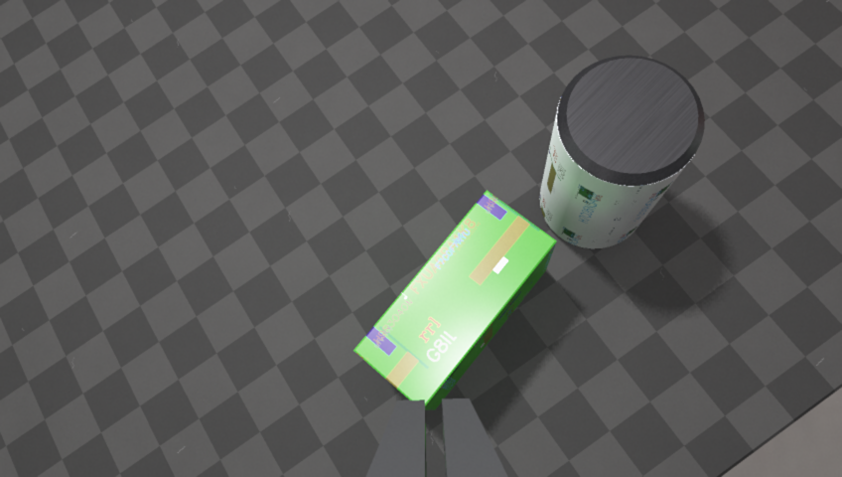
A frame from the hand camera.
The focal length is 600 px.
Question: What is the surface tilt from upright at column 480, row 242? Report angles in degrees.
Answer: 90

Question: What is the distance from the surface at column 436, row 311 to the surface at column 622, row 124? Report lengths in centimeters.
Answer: 12.8

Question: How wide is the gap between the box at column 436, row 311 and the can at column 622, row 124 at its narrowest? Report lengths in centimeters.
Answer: 2.2

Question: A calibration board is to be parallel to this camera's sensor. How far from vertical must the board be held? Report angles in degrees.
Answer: 73

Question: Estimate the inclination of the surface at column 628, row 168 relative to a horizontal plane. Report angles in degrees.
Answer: 2

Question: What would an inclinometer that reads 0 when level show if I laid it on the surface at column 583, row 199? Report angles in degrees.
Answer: 90

